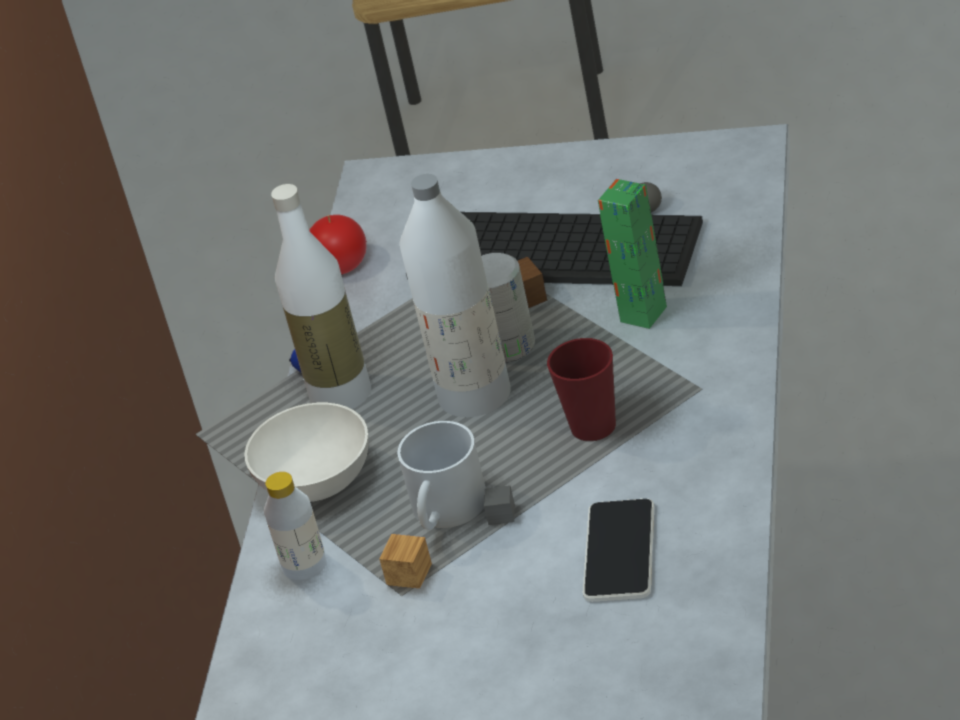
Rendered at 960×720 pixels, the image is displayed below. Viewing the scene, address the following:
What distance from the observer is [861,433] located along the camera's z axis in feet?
13.950

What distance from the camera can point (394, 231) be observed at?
333.5 cm

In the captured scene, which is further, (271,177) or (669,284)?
(271,177)

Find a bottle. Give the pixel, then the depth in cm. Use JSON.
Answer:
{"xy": [293, 528], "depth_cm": 280.1}

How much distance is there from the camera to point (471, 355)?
9.700ft

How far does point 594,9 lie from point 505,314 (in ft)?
8.257

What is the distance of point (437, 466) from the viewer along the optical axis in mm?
2922

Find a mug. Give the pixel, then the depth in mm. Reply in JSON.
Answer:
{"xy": [442, 474], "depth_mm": 2821}

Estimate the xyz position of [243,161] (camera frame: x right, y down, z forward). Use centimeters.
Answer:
(-48.3, -40.6, 522.9)

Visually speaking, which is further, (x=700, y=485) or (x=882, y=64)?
(x=882, y=64)

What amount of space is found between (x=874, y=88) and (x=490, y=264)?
7.132 ft

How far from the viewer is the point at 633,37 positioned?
209.73 inches

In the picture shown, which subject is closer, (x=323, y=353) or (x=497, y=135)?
(x=323, y=353)

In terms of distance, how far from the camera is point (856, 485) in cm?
415.7

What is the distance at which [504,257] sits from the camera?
303.8 centimetres

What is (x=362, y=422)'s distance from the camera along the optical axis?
295.2 centimetres

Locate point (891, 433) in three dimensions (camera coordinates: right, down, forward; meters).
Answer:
(0.682, 0.122, 4.239)

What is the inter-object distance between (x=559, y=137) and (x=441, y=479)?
7.695ft

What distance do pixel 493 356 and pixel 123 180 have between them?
7.953 feet
